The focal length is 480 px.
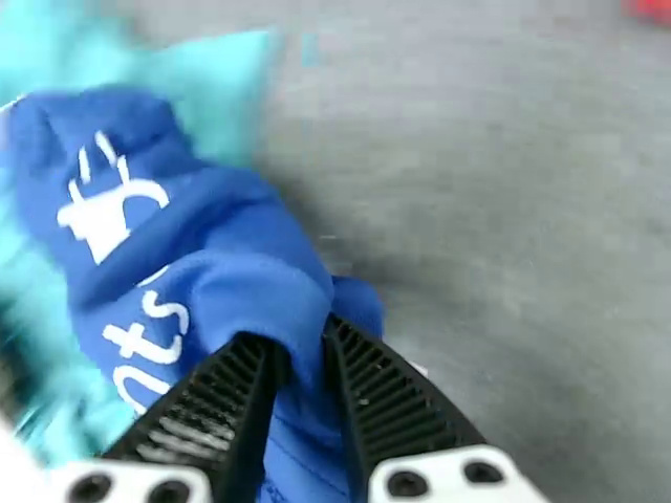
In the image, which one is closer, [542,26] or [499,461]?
[499,461]

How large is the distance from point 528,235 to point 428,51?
139mm

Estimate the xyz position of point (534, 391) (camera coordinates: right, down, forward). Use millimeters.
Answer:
(114, 79, 258)

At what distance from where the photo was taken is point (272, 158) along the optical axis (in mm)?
331

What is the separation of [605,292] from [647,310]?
2.2 centimetres

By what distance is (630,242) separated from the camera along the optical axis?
0.866 feet

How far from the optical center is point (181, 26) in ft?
1.240

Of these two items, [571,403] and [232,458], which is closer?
[232,458]

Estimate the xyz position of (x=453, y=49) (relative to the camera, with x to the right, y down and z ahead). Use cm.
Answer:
(8.5, -12.8, 31.4)

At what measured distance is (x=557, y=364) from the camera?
25.9 centimetres

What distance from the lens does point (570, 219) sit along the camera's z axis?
27.4 cm

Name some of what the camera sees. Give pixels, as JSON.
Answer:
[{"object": "dark blue shirt", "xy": [200, 253]}]

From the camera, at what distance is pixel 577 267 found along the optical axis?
0.878 ft

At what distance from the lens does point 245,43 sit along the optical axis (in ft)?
1.172

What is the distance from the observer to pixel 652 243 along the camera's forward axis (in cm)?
26.1

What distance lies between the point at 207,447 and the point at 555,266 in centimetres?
24.2

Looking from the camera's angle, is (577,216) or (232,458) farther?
(577,216)

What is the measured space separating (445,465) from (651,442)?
9.10 inches
